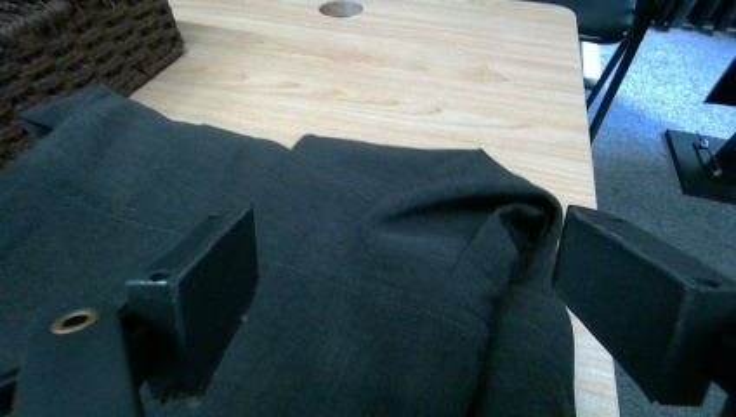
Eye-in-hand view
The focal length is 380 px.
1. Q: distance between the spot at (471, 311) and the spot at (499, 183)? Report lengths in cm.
Best guess: 5.1 centimeters.
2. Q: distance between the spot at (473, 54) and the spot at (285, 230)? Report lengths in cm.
Best guess: 26.9 centimeters.
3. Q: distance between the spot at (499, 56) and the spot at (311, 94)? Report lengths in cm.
Best guess: 17.6 centimeters.
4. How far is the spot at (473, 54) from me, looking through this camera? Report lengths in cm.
Its depth is about 34.4 centimeters.
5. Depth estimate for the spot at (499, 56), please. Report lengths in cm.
About 34.2 centimeters from the camera.
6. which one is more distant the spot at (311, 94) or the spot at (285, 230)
That would be the spot at (311, 94).
